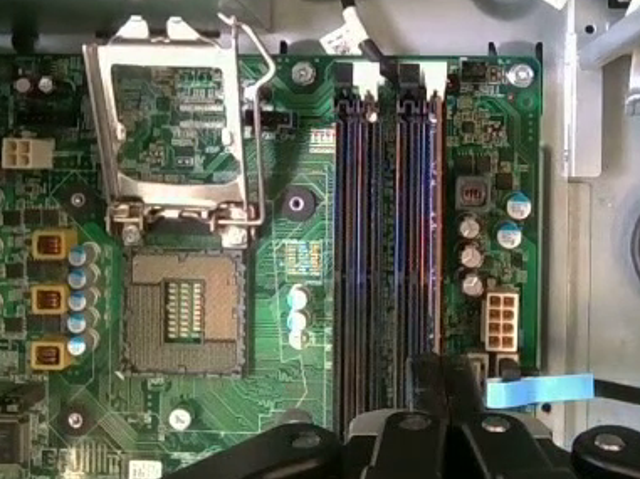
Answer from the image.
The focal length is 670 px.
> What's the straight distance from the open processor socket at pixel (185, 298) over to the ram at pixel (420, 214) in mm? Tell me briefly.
~84 mm
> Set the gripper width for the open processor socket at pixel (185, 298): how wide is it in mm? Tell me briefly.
Just about 40 mm.
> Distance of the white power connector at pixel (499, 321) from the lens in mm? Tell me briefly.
About 209 mm from the camera.
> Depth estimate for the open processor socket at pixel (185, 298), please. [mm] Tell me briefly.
223 mm from the camera.
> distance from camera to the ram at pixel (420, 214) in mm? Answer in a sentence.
I'd say 215 mm.
